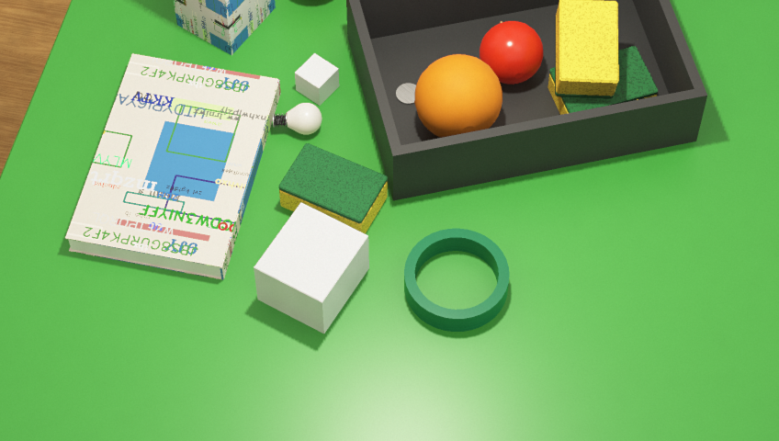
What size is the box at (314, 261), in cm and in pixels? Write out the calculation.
Physical size ≈ 9.7 cm
Edges: (281, 311), (341, 223)
Size in the image = √((341 - 281)² + (311 - 223)²) = 107 px
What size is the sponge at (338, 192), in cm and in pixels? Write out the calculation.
Physical size ≈ 9.2 cm
Edges: (287, 171), (378, 209)
Size in the image = √((378 - 287)² + (209 - 171)²) = 99 px
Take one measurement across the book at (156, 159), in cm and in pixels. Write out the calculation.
Physical size ≈ 15.3 cm
Edges: (100, 142), (251, 188)
Size in the image = √((251 - 100)² + (188 - 142)²) = 158 px
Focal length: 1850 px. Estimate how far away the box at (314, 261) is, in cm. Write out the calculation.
Distance from the camera = focal length · physical size / size in the image = 1850 · 9.7 / 107 = 167.7 cm
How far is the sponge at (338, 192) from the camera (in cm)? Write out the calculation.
Distance from the camera = focal length · physical size / size in the image = 1850 · 9.2 / 99 = 171.9 cm
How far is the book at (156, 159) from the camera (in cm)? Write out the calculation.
Distance from the camera = focal length · physical size / size in the image = 1850 · 15.3 / 158 = 179.1 cm
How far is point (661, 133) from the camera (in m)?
1.752
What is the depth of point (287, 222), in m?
1.660
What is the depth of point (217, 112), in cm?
176.8
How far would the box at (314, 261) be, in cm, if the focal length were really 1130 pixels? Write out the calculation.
Distance from the camera = focal length · physical size / size in the image = 1130 · 9.7 / 107 = 102.4 cm
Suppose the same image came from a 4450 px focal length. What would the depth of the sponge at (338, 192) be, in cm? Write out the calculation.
Distance from the camera = focal length · physical size / size in the image = 4450 · 9.2 / 99 = 413.5 cm
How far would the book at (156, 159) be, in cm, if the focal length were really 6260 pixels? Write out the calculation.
Distance from the camera = focal length · physical size / size in the image = 6260 · 15.3 / 158 = 606.2 cm
